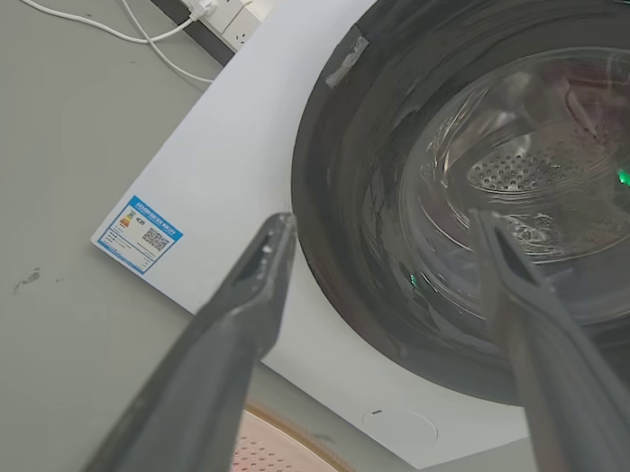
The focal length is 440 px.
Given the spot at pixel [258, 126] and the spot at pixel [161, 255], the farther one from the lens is the spot at pixel [161, 255].
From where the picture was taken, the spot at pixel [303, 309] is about 59.1 centimeters away.
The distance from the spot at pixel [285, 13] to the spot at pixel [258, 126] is 11.3 centimeters.
